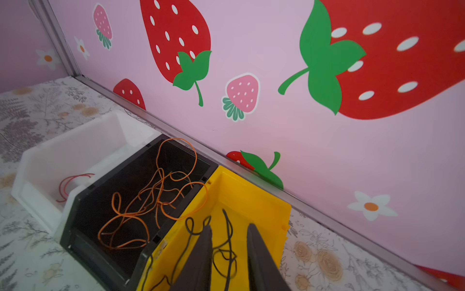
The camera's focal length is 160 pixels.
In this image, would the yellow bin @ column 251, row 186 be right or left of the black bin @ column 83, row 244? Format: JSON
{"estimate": "right"}

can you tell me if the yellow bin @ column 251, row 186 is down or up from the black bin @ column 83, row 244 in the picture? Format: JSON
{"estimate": "up"}

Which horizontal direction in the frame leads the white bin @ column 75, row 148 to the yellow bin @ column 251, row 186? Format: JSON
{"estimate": "right"}

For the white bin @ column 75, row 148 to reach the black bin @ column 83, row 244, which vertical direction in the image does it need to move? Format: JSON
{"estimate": "down"}

